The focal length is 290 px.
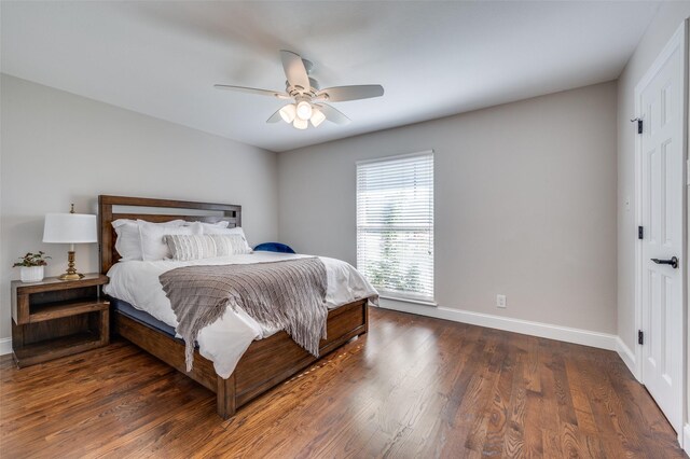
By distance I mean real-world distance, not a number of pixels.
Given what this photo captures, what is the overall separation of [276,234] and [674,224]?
4690 mm

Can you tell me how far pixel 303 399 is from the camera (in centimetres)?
189

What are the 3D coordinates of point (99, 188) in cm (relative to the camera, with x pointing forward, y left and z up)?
(310, 266, 45)

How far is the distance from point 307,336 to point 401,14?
230 cm

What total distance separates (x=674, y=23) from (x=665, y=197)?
0.97 meters

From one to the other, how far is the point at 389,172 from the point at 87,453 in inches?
144

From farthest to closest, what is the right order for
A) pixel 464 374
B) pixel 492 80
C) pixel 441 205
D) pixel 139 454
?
1. pixel 441 205
2. pixel 492 80
3. pixel 464 374
4. pixel 139 454

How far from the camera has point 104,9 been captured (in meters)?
1.76

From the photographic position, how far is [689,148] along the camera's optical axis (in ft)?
4.81

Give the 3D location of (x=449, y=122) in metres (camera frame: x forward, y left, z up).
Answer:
(3.45, -1.26, 1.29)

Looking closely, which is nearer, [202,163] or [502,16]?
[502,16]

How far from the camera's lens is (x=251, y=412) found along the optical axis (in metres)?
1.75

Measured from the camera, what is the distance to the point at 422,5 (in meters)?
1.73

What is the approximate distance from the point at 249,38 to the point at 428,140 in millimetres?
2351

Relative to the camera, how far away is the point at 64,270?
2869 millimetres

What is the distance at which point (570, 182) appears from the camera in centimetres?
278

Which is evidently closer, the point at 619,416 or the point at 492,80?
the point at 619,416

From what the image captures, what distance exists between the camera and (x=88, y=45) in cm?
212

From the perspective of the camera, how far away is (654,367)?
6.04ft

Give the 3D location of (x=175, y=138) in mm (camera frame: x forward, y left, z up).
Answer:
(3713, 2205, 1183)

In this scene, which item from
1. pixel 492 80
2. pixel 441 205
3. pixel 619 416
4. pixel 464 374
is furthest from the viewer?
pixel 441 205

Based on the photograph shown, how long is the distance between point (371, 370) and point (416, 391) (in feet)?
1.35
